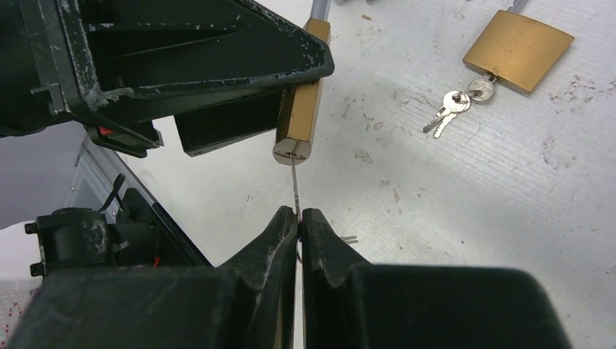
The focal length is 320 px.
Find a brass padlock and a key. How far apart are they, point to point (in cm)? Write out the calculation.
Brass padlock: at (519, 47), depth ≈ 23.3 cm
Key: at (452, 107), depth ≈ 26.9 cm
Difference across the image ≈ 5.0 cm
Depth difference = 26.9 - 23.3 = 3.6 cm
Distance = √(difference across the image² + depth difference²) = √(5.0² + 3.6²) = 6.2 cm
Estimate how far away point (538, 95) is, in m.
0.24
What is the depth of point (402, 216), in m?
0.29
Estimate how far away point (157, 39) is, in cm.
10.6
